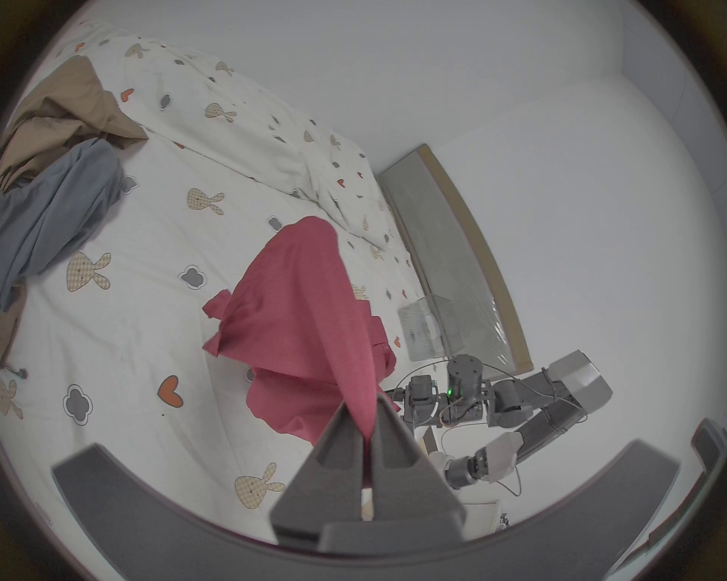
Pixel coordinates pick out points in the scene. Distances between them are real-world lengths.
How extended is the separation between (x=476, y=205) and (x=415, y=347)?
37.64 inches

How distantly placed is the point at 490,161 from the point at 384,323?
124.1 centimetres

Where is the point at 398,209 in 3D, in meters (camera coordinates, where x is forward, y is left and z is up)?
(1.220, -0.231, 0.532)

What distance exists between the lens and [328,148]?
0.74 m

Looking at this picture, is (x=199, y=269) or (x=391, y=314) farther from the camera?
(x=391, y=314)

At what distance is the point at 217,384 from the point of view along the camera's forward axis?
0.23 metres

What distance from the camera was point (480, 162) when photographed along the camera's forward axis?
1017 millimetres

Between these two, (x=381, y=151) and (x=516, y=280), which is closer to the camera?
(x=516, y=280)

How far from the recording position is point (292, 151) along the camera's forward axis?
45.4 centimetres

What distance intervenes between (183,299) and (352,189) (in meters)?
0.71

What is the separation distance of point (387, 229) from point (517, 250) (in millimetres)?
770

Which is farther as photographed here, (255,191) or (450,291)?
(450,291)

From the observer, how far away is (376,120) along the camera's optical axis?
2.870ft

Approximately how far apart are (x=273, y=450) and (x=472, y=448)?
1.36 meters

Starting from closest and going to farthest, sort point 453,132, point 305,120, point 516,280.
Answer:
point 305,120
point 516,280
point 453,132

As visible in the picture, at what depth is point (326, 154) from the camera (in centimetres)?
70.5

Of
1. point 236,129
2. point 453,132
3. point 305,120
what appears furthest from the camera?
point 453,132

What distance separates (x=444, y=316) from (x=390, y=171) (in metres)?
1.09

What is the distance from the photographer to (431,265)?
3.549ft

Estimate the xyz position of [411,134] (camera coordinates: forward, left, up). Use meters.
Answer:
(1.015, -0.303, 0.985)

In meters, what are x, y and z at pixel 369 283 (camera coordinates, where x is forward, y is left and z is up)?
(0.670, -0.022, 0.025)

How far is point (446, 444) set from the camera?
1.07m

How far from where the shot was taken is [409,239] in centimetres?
116.9
